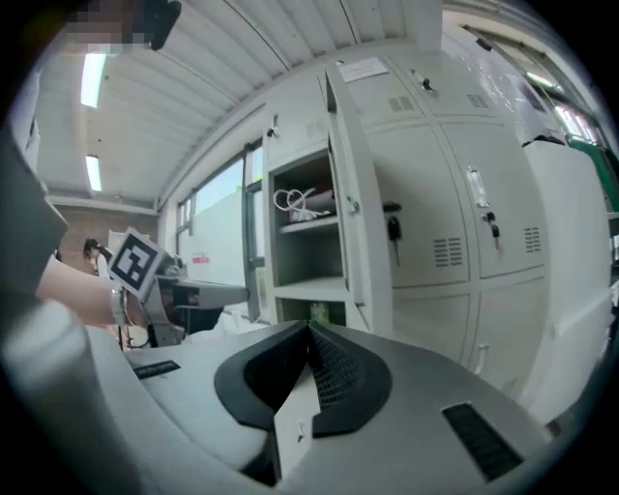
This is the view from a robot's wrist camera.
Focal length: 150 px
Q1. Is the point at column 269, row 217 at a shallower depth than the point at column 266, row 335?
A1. No.

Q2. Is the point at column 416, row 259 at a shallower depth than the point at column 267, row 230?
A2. Yes.

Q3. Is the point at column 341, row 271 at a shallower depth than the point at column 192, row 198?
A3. Yes.

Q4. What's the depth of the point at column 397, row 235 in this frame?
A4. It's roughly 31.6 cm from the lens.

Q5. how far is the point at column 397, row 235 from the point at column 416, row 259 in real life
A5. They're about 7.3 cm apart.

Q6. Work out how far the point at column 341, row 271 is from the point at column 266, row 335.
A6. Approximately 72.2 cm.

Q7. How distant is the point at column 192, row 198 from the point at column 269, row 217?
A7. Approximately 296.7 cm.

